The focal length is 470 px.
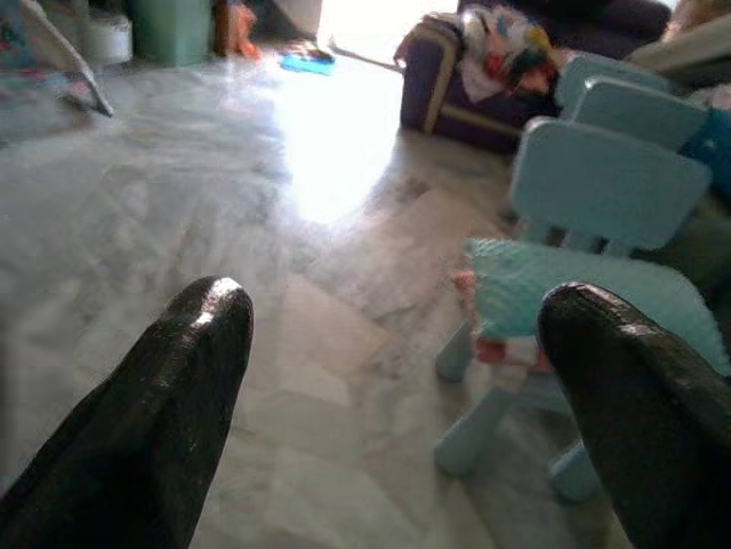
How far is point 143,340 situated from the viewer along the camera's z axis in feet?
0.257

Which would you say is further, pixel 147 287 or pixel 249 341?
pixel 147 287

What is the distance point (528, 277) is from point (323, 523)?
1.888ft

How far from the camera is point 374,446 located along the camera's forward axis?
970 millimetres

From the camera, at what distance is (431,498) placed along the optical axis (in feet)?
2.993

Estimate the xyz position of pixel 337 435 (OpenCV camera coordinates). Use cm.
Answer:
(-7.1, 34.5, 97.2)

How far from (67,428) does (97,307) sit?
1.184 meters

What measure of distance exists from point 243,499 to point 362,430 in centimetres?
27.3

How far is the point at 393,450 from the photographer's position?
974 mm

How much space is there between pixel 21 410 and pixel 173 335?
1.035 metres

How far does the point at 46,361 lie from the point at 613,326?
44.47 inches

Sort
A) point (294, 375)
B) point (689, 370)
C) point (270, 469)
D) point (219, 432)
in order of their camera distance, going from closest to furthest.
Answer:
point (689, 370), point (219, 432), point (270, 469), point (294, 375)

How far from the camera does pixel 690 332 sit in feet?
2.587

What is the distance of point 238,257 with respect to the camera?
1334 mm

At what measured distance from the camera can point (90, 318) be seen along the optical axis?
1.049 meters

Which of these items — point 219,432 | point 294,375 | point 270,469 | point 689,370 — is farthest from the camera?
point 294,375

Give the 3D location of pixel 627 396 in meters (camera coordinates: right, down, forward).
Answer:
(0.042, 0.020, 0.075)

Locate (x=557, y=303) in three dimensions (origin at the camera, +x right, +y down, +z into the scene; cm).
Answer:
(4.0, 0.7, 10.0)

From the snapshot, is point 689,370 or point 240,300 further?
point 240,300

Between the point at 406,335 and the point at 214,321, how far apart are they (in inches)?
46.70

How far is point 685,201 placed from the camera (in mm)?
919

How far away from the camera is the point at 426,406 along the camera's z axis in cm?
108.3

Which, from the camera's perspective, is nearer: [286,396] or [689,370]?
[689,370]
